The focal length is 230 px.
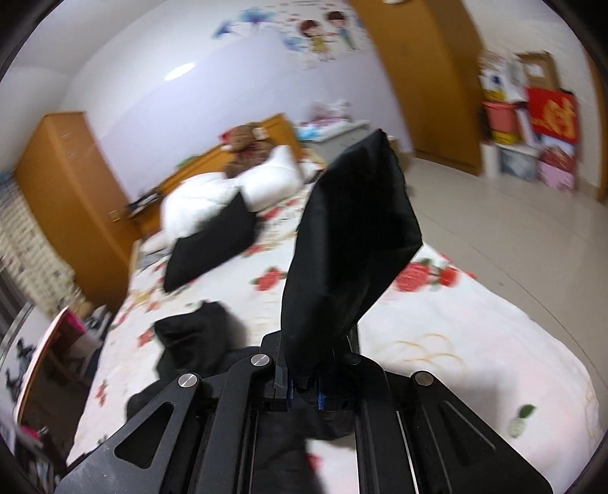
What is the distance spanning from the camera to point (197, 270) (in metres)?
0.911

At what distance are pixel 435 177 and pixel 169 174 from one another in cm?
207.9

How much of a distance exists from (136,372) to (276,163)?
3.807 ft

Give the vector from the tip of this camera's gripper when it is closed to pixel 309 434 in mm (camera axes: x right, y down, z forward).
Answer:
(8, 216, 128)

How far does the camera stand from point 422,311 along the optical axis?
0.383 m

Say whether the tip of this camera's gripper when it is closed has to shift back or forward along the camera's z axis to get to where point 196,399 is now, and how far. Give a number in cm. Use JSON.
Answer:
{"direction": "back", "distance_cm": 7.0}

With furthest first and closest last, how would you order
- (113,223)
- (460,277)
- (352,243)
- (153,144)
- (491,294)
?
(153,144) > (113,223) > (460,277) > (491,294) > (352,243)

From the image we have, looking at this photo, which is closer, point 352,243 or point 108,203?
point 352,243

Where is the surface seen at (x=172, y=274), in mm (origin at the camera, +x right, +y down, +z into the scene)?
(-572, 86, 916)

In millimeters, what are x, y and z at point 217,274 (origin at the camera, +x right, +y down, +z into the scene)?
(-334, 75, 870)

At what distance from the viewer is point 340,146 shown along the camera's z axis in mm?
1325

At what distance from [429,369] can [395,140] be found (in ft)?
5.815

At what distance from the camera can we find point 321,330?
6.1 cm

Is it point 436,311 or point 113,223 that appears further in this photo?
point 113,223

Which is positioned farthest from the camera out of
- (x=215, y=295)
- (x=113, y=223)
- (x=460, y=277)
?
(x=113, y=223)

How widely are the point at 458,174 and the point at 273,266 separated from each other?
155.5 centimetres

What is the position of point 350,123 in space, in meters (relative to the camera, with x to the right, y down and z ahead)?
(0.301, -0.819, 1.274)

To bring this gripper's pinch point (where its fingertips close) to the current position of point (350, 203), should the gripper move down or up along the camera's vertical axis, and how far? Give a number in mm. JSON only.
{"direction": "up", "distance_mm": 49}

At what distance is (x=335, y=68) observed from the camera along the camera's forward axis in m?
1.427

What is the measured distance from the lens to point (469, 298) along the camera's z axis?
0.340 metres

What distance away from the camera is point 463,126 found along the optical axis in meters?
1.122

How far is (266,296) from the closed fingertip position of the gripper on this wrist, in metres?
0.520

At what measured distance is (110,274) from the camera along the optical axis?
1304 mm

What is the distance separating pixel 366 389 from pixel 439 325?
1.174 ft

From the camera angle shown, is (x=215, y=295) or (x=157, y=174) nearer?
(x=215, y=295)

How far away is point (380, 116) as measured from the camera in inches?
66.43

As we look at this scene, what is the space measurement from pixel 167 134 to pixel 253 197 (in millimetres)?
1099
